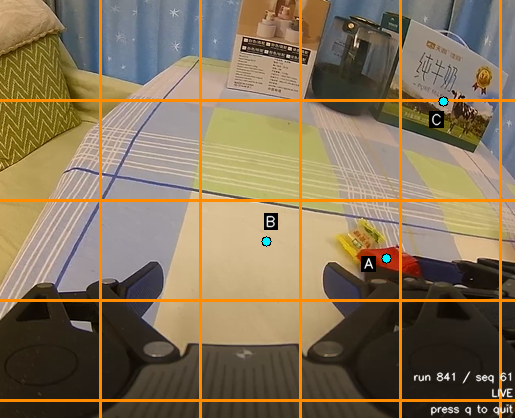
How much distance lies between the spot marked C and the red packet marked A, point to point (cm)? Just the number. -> 42.3
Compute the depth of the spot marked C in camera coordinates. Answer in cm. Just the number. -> 44.2
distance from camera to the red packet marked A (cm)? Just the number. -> 20.3
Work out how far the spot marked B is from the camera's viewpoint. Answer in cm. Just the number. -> 23.3
